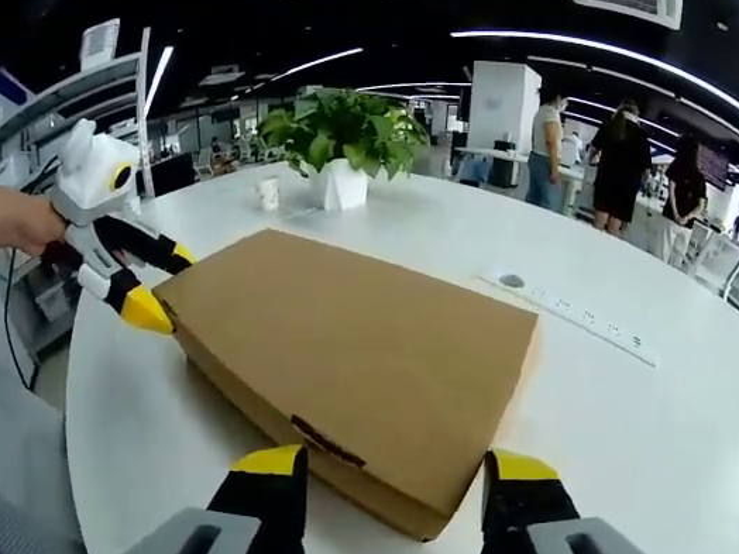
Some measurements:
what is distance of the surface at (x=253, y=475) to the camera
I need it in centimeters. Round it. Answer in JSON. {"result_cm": 8}
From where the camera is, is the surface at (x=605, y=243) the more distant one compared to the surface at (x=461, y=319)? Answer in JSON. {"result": true}
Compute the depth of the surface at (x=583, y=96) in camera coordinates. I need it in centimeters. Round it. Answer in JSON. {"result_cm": 420}
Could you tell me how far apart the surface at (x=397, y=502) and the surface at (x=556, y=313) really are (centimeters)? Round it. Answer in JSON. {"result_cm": 35}
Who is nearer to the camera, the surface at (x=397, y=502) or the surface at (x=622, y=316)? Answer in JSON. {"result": "surface at (x=397, y=502)"}
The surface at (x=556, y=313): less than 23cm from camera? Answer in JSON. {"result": false}
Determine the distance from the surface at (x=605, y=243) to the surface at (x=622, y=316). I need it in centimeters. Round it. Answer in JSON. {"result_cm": 41}
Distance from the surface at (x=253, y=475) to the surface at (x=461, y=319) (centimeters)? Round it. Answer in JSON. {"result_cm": 14}
